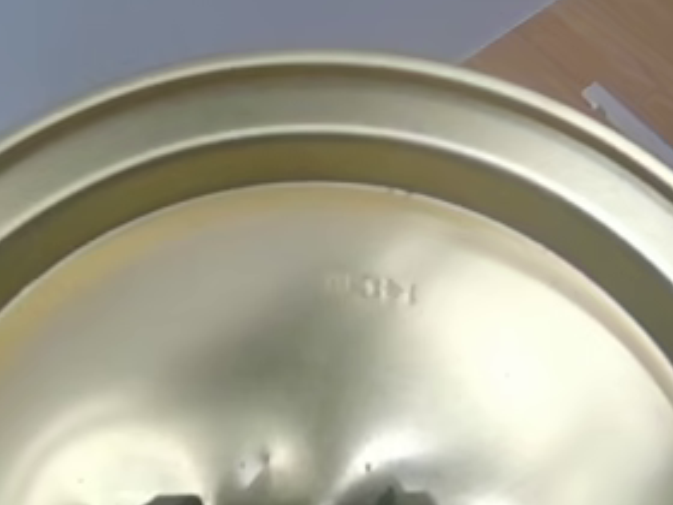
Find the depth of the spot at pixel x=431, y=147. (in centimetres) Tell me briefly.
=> Somewhere near 15.5 centimetres.
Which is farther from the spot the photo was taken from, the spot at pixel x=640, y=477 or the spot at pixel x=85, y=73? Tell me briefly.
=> The spot at pixel x=85, y=73 is deeper.
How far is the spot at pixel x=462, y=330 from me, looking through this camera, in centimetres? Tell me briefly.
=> Somewhere near 15.2 centimetres.
